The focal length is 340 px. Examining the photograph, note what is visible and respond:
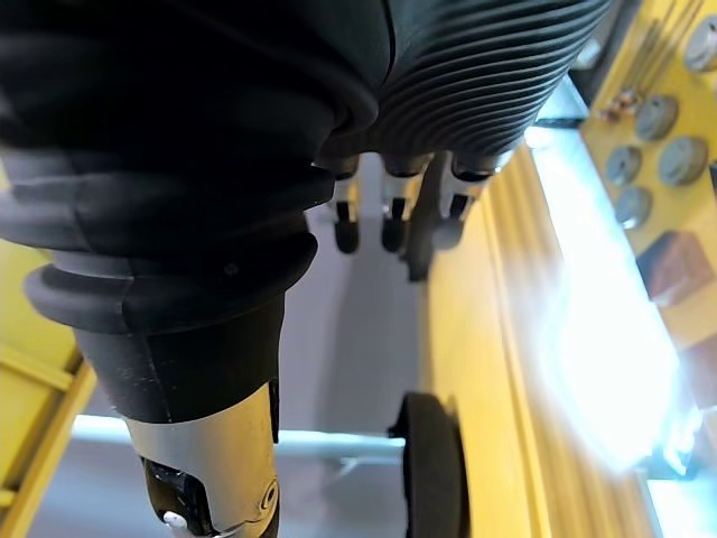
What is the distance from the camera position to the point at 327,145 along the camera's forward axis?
10.2 cm

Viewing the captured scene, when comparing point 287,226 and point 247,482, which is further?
point 247,482

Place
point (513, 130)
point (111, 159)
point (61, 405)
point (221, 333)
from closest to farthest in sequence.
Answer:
point (111, 159) < point (221, 333) < point (513, 130) < point (61, 405)

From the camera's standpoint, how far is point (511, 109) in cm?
8.3

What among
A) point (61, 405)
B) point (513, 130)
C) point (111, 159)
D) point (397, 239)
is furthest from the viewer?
point (61, 405)

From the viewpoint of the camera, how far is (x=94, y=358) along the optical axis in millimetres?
66

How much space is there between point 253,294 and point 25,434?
52.5 cm

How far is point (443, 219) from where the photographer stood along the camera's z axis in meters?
0.167

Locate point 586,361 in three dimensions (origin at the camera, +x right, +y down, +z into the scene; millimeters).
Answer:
(183, 60, 260)

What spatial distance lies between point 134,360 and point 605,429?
29.3 centimetres

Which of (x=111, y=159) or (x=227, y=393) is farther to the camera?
(x=227, y=393)

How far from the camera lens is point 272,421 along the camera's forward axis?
3.74 inches

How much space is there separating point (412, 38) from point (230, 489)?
11.1 cm

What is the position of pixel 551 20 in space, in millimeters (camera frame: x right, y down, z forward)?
(37, -49, 61)

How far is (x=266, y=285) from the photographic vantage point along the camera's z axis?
6.3 cm

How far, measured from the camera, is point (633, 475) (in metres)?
0.222

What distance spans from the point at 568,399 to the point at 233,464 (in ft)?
0.832

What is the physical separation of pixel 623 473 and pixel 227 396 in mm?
274

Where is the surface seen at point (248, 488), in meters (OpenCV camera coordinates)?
(-0.028, 0.057, 0.094)

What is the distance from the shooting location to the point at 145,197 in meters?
0.048

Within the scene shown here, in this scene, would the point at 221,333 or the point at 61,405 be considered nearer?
the point at 221,333

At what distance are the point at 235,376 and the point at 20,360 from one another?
1.481 feet

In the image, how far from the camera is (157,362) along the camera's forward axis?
65 millimetres
